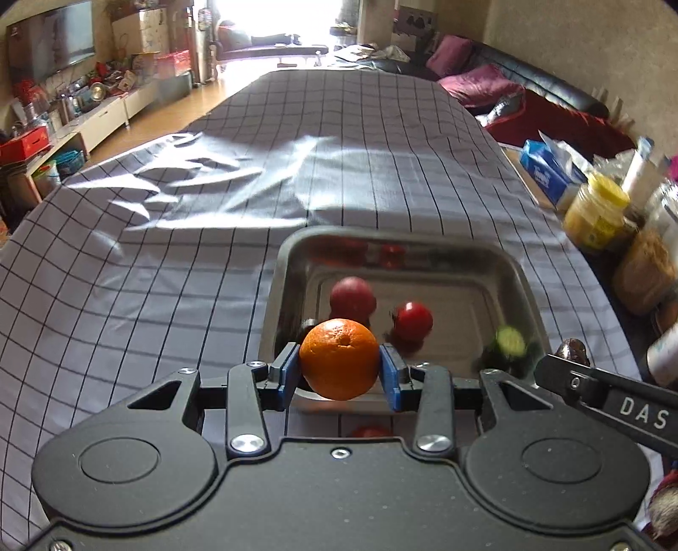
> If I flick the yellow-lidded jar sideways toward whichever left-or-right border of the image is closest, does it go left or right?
right
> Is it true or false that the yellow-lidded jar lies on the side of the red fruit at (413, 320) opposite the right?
false
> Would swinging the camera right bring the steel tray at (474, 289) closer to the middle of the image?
yes
